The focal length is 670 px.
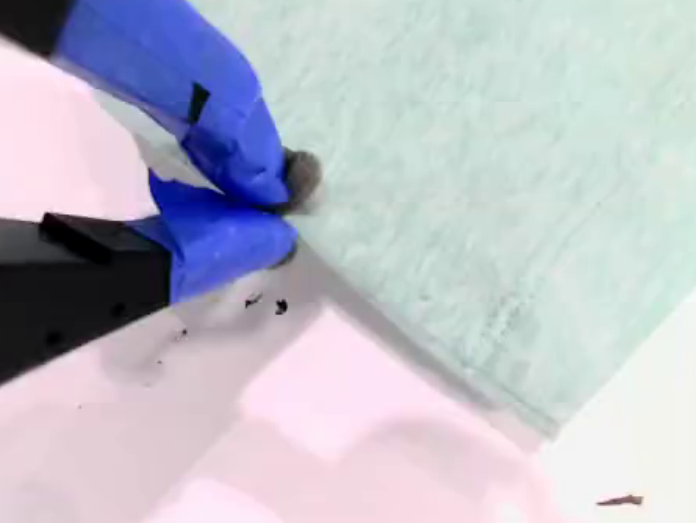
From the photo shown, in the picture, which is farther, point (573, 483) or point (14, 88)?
point (14, 88)

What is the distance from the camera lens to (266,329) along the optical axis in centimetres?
15.6

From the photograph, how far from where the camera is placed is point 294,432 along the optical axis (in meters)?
0.15

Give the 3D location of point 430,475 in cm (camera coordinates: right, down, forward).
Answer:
(1.7, 4.9, 14.4)

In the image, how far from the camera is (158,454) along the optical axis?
0.16m

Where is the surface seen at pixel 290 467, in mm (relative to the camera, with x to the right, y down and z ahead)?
(-13, 49, 150)

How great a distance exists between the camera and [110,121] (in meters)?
0.18

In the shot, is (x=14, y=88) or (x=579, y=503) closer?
(x=579, y=503)

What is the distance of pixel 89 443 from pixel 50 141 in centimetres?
8.8

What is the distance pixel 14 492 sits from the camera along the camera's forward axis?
162 mm

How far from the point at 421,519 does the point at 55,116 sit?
145 millimetres

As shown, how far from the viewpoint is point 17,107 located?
188mm

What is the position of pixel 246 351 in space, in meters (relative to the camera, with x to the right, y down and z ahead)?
(-0.023, 0.023, 0.157)

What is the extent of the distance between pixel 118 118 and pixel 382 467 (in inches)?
4.62

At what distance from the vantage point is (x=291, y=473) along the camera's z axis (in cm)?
15.0

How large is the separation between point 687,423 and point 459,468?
0.05m

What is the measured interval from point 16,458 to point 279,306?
0.238 feet

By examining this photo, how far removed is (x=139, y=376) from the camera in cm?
16.1

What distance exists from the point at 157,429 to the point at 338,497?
0.04m

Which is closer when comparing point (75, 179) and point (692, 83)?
point (692, 83)

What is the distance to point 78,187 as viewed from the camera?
7.07 inches
